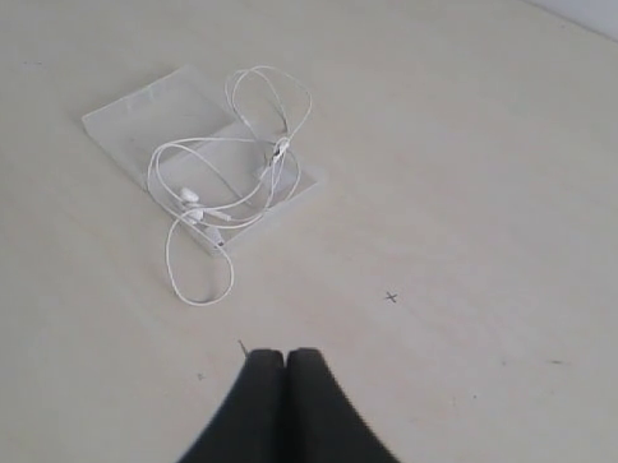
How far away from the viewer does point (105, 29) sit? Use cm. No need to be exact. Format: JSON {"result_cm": 64}
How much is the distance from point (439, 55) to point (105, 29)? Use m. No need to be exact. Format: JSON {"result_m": 0.34}
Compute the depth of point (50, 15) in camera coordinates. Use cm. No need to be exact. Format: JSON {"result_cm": 66}
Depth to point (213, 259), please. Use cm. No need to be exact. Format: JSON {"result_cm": 46}
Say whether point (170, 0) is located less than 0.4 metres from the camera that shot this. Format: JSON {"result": false}
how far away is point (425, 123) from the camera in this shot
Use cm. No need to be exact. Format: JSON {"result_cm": 56}
